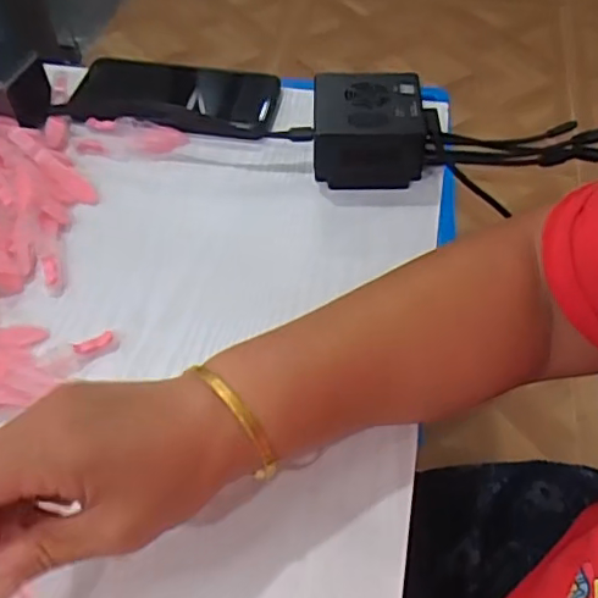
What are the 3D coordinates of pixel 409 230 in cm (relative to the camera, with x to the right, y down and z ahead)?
(7.7, -4.8, 47.1)

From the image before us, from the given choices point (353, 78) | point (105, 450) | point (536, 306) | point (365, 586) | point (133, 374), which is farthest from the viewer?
point (353, 78)

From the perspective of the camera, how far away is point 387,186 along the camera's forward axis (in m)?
0.50

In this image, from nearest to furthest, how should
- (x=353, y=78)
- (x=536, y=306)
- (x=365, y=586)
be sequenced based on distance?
(x=365, y=586), (x=536, y=306), (x=353, y=78)

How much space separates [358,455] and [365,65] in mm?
1758

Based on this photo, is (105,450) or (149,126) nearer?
(105,450)

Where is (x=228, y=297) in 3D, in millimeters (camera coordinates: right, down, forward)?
(-44, -1, 443)

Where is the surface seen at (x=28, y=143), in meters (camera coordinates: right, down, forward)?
(-0.194, -0.112, 0.512)

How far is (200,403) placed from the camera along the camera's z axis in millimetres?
308

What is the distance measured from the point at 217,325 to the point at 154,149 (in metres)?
0.17

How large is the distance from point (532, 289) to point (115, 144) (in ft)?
1.10

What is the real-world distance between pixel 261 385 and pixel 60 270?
0.20 metres

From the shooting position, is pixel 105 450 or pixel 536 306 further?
pixel 536 306

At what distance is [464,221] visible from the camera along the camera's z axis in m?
0.80

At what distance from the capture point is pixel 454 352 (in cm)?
35.3

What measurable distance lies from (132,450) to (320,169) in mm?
276

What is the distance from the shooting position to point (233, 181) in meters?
0.51

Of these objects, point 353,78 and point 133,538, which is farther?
point 353,78

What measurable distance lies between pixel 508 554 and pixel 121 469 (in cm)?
30.1

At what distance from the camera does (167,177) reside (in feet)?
1.70

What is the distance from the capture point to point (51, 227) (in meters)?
0.48

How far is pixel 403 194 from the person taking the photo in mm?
494

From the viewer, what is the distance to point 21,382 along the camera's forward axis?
39.4 cm
